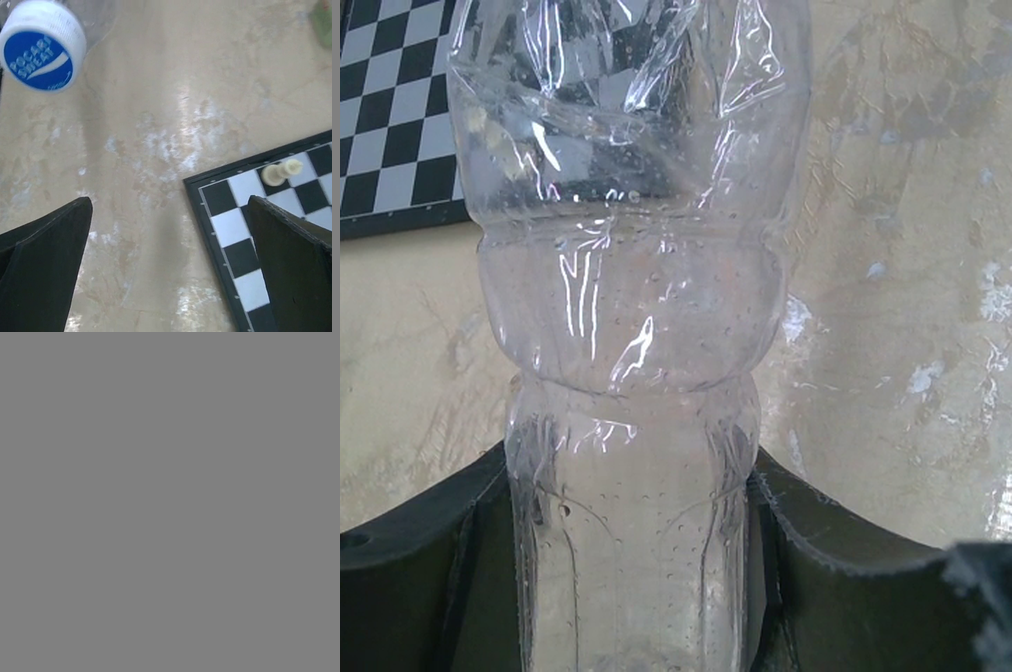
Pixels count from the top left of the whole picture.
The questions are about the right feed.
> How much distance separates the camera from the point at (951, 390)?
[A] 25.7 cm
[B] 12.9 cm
[A] 25.7 cm
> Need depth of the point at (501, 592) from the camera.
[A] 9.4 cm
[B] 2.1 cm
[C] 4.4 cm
[A] 9.4 cm
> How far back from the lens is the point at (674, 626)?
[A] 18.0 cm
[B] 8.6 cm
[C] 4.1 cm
[B] 8.6 cm
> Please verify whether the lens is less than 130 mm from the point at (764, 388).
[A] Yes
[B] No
[B] No
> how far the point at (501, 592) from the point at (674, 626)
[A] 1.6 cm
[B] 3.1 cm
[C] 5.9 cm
[B] 3.1 cm
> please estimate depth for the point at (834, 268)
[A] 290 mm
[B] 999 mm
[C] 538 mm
[A] 290 mm
